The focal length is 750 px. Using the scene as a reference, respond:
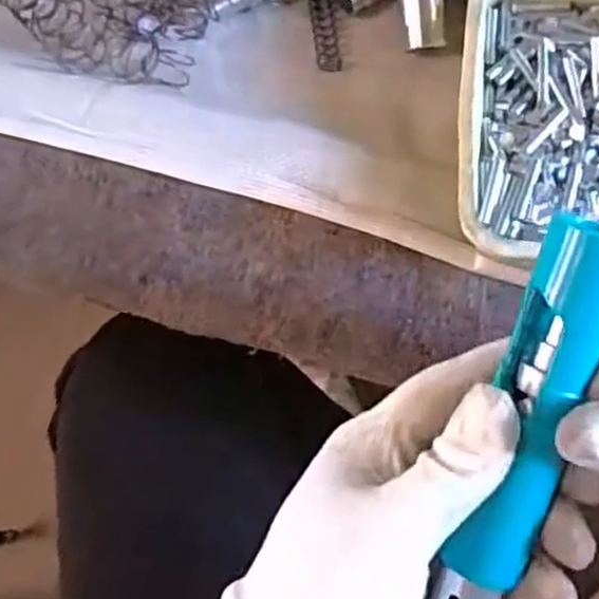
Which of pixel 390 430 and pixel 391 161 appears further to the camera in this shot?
pixel 391 161

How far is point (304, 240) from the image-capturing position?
1.113ft

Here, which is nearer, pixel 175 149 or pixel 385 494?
pixel 385 494

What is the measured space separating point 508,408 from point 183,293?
0.170 m

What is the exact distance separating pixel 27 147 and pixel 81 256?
5.6 cm

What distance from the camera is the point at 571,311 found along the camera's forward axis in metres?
0.229

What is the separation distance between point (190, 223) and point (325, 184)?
6.5cm

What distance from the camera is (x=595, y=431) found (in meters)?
0.220

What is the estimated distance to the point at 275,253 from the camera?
34.3cm

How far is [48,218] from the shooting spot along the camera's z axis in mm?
360

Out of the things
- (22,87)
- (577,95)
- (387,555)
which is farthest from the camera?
(22,87)

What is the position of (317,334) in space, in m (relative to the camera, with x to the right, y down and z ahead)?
(0.009, 0.014, 0.339)

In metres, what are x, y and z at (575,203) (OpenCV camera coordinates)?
(0.116, -0.040, 0.307)

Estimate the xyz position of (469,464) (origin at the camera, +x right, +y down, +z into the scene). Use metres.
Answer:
(0.051, 0.048, 0.232)

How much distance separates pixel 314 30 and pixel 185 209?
110 millimetres

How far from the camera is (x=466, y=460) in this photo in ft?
0.766

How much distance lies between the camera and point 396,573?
0.756 feet

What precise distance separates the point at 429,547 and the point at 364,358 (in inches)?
4.51

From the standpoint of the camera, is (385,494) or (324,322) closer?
(385,494)

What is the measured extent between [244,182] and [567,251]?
152 millimetres

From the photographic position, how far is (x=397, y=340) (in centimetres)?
33.2

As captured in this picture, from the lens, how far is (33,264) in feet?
1.212

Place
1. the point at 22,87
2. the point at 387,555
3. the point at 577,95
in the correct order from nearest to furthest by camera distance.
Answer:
1. the point at 387,555
2. the point at 577,95
3. the point at 22,87
